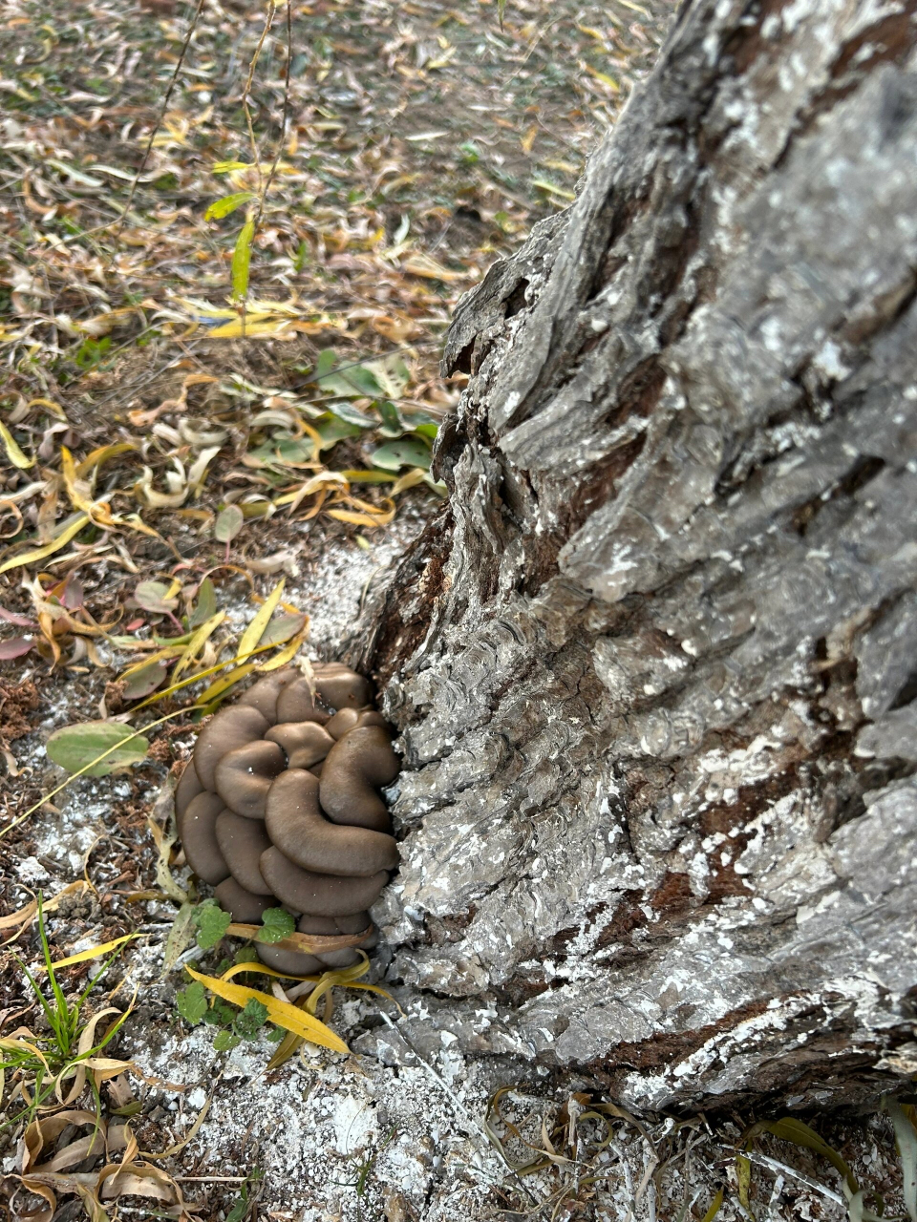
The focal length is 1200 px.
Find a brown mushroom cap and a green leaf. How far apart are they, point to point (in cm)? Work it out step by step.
Brown mushroom cap: at (321, 833), depth ≈ 57.9 cm
Green leaf: at (95, 746), depth ≈ 67.6 cm
Gap across the image ≈ 14.1 cm
Depth gap = 67.6 - 57.9 = 9.7 cm
Total distance = √(gap across the image² + depth gap²) = √(14.1² + 9.7²) = 17.1 cm
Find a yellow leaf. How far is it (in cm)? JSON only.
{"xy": [275, 1012], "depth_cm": 59.2}
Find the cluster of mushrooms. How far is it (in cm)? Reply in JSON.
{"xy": [295, 810], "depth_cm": 58.7}
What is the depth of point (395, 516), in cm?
84.0
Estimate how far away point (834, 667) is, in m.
0.42
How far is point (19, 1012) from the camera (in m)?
0.60
